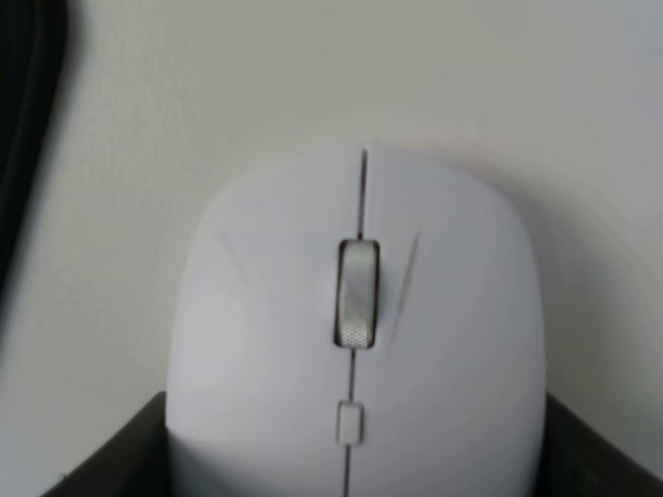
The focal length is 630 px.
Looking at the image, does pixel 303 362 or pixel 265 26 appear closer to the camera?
pixel 303 362

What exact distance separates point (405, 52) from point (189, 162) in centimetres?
5.5

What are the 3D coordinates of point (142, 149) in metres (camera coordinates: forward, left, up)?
(0.146, 0.044, 0.023)

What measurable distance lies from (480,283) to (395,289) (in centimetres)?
1.5

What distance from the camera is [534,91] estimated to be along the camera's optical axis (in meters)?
0.138

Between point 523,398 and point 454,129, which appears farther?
point 454,129

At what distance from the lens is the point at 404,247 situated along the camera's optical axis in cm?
10.7

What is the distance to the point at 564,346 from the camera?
0.489 feet

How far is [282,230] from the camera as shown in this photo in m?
0.109

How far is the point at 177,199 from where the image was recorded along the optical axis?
148 mm

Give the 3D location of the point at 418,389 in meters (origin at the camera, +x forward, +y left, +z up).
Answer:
(0.102, -0.014, -0.023)

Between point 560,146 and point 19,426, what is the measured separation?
0.480 feet

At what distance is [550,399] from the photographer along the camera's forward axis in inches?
4.69

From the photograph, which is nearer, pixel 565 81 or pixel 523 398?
pixel 523 398

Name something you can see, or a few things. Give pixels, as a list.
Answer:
- mouse (353, 343)

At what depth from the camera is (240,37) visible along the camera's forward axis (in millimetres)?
140

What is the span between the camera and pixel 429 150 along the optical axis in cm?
14.2

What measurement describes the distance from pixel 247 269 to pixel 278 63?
5.5cm
